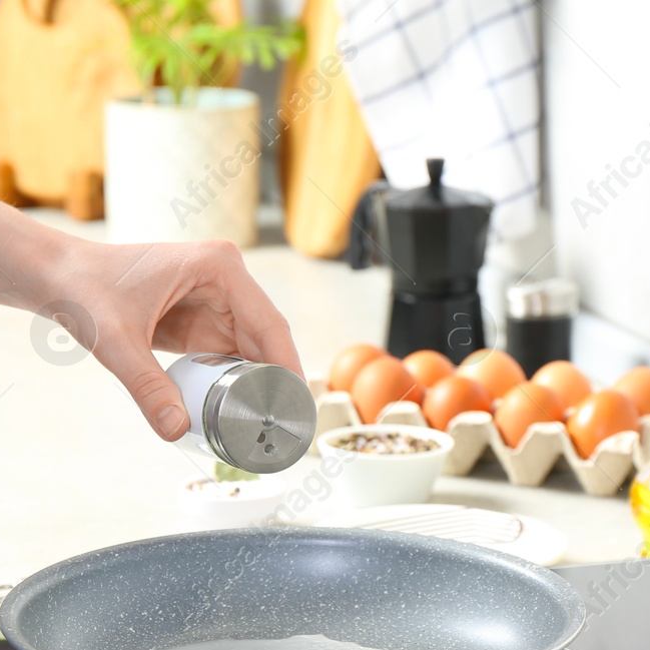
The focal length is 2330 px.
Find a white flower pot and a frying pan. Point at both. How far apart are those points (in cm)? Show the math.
White flower pot: at (181, 167), depth ≈ 219.2 cm
Frying pan: at (242, 600), depth ≈ 113.9 cm
Offset across the image ≈ 38.3 cm
Depth offset = 219.2 - 113.9 = 105.3 cm
Total distance = √(offset across the image² + depth offset²) = √(38.3² + 105.3²) = 112.0 cm
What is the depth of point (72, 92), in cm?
239.4
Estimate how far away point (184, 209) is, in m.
2.190
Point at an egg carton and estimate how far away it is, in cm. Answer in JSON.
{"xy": [521, 456], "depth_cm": 150.1}
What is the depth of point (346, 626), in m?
1.130
